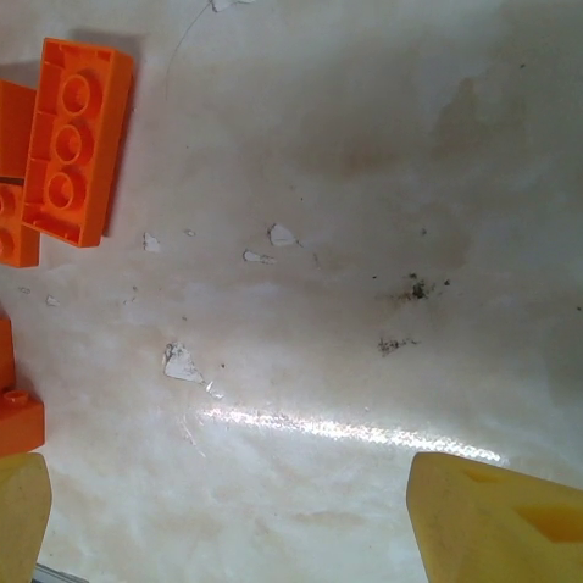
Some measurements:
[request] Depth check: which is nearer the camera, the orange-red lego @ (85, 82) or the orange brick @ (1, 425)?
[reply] The orange-red lego is closest.
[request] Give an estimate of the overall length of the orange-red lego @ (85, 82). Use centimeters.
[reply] 6.3 cm, roughly.
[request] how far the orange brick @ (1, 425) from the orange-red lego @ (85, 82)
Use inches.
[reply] It's about 5.1 in.
